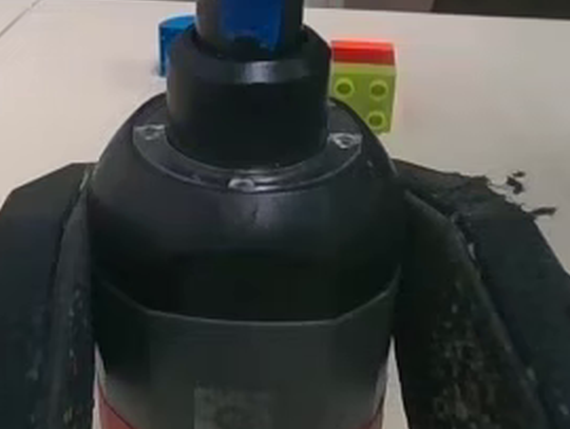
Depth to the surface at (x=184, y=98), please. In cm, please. 7.8
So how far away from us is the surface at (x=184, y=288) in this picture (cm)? 7.8
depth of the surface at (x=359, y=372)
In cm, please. 8.8
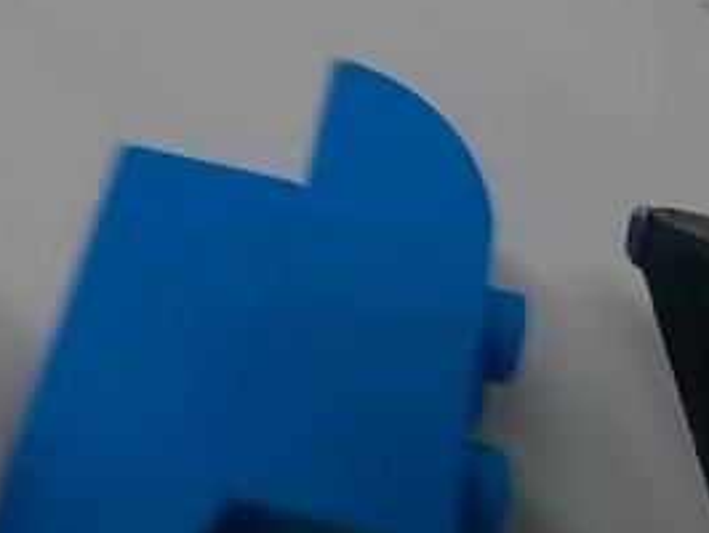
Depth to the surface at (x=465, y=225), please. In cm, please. 10.8
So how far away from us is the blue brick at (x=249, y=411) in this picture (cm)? 9.6
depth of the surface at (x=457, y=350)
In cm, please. 10.1
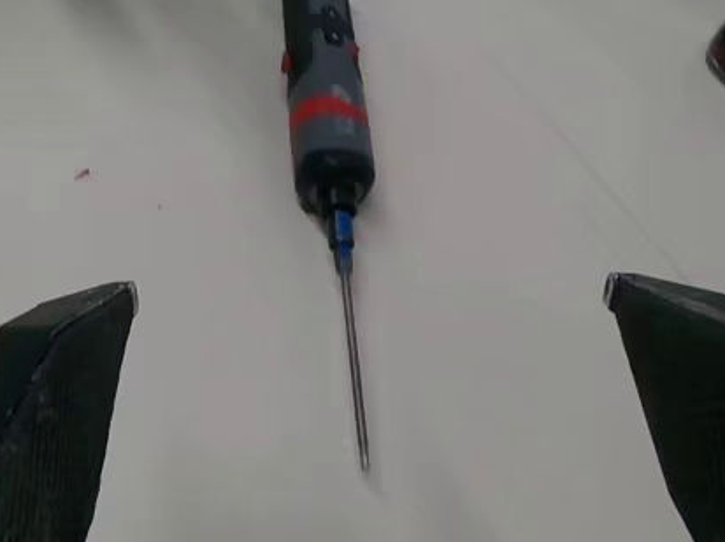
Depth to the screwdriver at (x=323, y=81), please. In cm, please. 28.8
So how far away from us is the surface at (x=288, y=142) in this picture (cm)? 30.9
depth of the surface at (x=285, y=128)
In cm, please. 31.2
